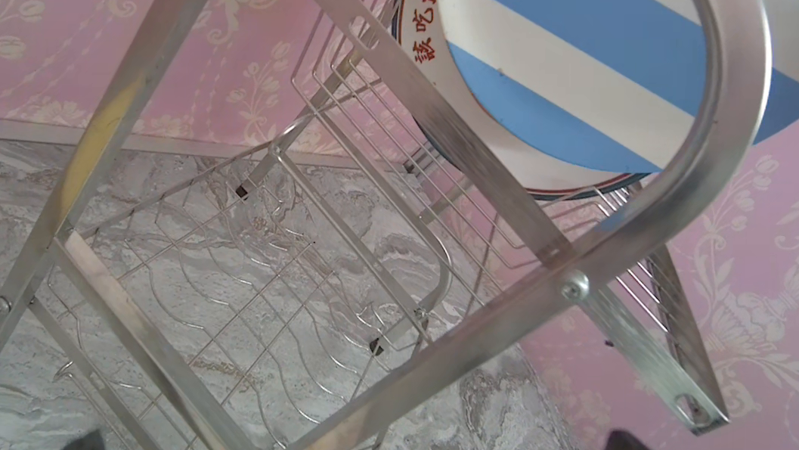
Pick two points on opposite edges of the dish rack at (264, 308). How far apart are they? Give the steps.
Physical size ≈ 26.2 cm
Edge pixels: (134, 37), (699, 337)
Apparent size = √((699 - 134)² + (337 - 37)²) = 640 px
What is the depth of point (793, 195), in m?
0.676
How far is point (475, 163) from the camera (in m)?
0.171
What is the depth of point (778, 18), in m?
0.238
